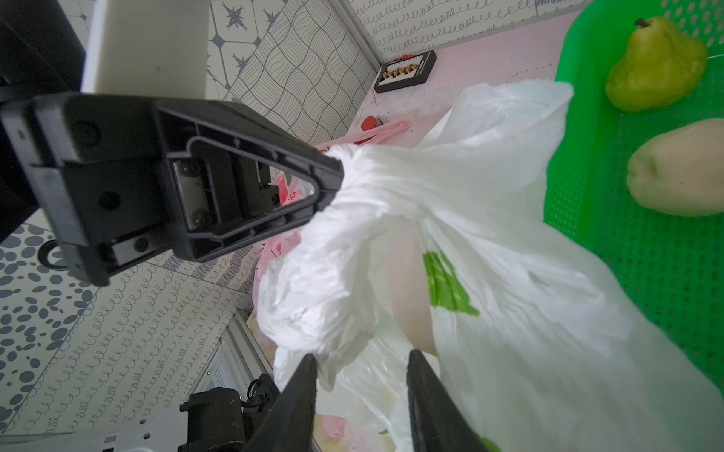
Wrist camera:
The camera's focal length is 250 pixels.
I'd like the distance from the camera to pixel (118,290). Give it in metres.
About 0.470 metres.
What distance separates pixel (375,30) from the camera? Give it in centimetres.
About 64.8 centimetres.
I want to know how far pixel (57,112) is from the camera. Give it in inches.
About 3.1 inches.
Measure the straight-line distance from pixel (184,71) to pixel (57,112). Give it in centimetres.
About 5.7 centimetres.
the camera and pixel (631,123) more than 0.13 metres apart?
Yes.
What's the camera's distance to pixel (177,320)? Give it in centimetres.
About 54.5 centimetres.
